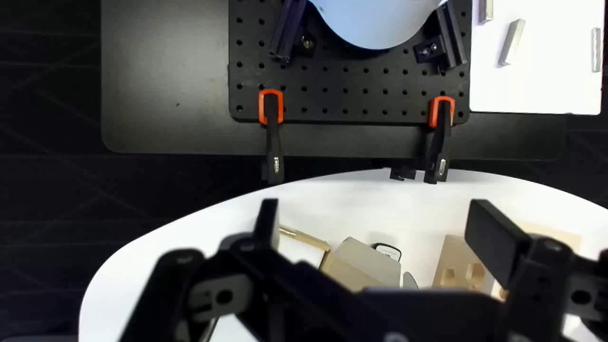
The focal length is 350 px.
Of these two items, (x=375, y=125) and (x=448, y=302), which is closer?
(x=448, y=302)

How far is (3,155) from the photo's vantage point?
46.36 inches

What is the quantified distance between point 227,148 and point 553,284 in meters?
0.471

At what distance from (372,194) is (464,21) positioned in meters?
0.310

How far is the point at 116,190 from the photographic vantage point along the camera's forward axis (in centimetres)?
124.5

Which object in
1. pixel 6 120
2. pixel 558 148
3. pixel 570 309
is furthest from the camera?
pixel 6 120

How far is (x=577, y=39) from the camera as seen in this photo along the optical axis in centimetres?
58.9

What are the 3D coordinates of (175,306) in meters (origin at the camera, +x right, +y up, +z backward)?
(-0.033, -0.034, -0.087)

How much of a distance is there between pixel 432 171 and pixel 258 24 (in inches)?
13.15

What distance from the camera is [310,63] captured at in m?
0.514

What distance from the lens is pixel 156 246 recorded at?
0.547 meters

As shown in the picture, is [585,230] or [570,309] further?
[585,230]

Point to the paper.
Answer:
[298, 251]

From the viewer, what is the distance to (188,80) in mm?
507

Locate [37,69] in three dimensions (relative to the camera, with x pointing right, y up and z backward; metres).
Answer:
(-0.901, 0.346, -1.169)

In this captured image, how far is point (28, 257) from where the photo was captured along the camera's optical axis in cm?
120.9

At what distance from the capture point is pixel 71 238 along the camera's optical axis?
1230 millimetres

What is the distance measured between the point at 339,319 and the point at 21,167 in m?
1.483
